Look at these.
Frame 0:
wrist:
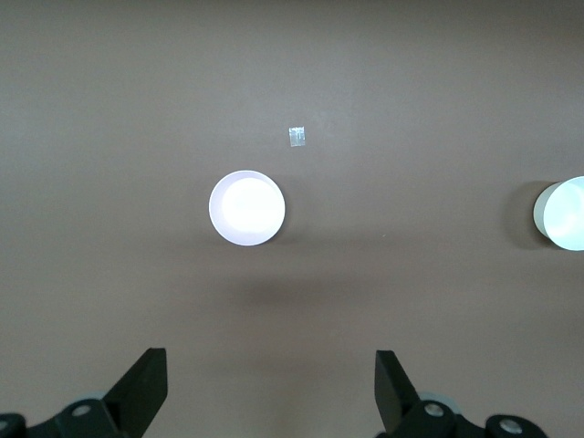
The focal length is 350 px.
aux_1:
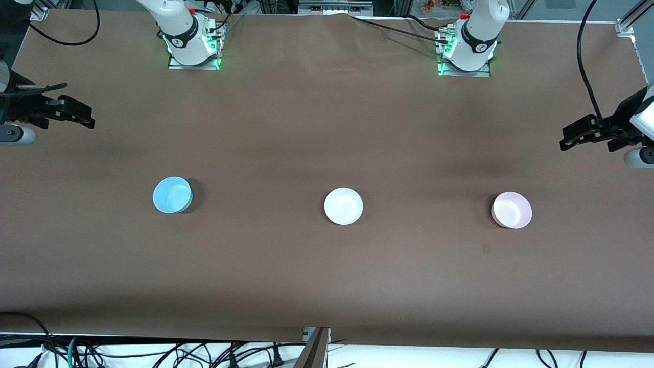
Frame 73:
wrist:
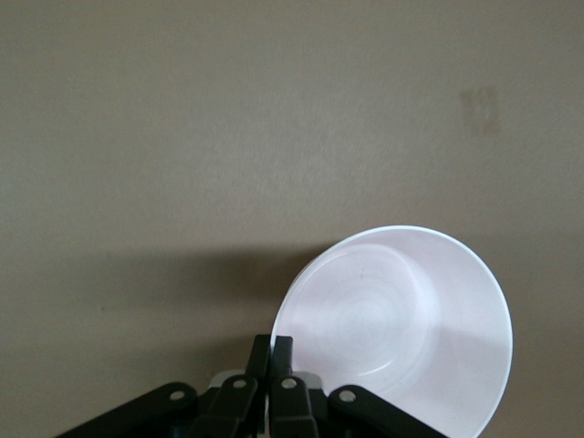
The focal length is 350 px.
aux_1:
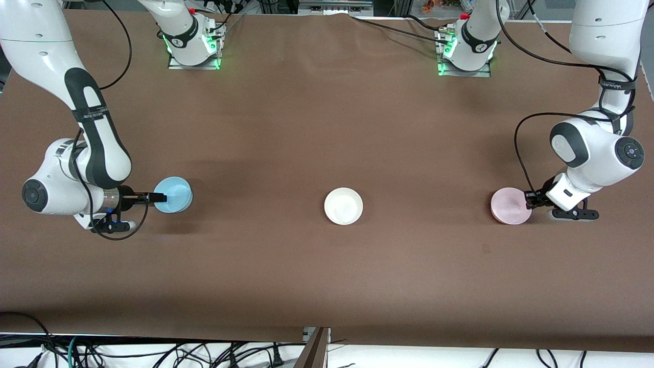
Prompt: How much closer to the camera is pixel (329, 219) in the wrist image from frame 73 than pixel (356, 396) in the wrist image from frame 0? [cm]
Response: 44.3 cm.

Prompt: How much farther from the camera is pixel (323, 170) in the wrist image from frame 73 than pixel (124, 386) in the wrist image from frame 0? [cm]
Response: 8.8 cm.

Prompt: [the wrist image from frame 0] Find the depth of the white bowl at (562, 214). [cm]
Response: 57.6 cm.

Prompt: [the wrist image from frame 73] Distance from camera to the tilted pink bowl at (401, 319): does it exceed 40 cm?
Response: No.

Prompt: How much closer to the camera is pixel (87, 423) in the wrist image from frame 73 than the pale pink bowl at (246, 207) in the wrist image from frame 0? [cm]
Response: 49.9 cm.

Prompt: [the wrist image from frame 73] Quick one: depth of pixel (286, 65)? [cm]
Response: 20.3 cm.

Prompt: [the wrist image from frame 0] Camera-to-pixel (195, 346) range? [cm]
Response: 63.7 cm.

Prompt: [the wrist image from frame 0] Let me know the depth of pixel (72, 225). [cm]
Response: 60.3 cm.

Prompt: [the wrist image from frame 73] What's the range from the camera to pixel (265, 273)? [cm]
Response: 20.6 cm.

